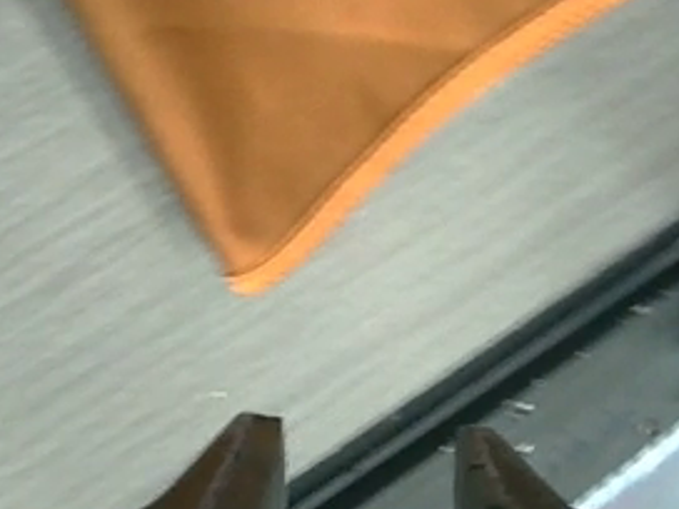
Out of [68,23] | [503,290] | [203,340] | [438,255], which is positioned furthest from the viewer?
[503,290]

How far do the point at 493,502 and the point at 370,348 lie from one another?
0.209 m

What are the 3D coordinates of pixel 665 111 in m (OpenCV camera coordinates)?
(0.108, -0.048, 0.323)

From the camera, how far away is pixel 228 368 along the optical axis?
0.281m

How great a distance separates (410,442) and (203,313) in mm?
124

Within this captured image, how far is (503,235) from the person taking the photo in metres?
0.315

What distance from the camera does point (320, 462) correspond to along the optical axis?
0.333m

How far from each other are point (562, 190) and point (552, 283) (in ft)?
0.138

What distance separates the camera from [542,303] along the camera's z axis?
0.349 meters

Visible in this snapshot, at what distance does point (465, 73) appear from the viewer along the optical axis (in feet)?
0.845

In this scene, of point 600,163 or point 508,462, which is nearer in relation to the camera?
point 508,462

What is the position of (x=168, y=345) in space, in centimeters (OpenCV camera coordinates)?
(-4.5, 2.5, 26.4)

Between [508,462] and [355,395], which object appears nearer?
[508,462]

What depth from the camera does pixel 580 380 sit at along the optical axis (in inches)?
15.47

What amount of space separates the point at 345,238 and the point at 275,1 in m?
0.079

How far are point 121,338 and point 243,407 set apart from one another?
0.055m

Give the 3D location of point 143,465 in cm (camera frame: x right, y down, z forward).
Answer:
(-5.7, 6.1, 28.4)

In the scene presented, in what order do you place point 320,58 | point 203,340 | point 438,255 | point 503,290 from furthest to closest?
point 503,290 → point 438,255 → point 203,340 → point 320,58

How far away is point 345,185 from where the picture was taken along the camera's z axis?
251 millimetres

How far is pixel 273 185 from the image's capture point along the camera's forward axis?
24.0 centimetres

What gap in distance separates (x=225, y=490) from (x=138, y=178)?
0.132 metres

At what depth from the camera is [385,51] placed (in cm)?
24.2

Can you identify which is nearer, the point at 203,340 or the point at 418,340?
the point at 203,340
